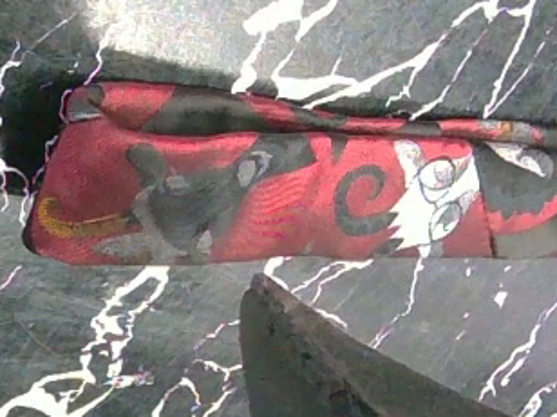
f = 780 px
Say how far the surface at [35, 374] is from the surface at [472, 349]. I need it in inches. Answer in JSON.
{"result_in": 6.2}
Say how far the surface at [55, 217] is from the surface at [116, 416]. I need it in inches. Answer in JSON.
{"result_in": 3.4}
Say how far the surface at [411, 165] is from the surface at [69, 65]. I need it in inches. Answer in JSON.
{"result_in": 3.4}
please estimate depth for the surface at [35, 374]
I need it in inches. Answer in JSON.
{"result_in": 7.5}
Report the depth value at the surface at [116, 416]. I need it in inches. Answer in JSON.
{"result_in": 8.5}
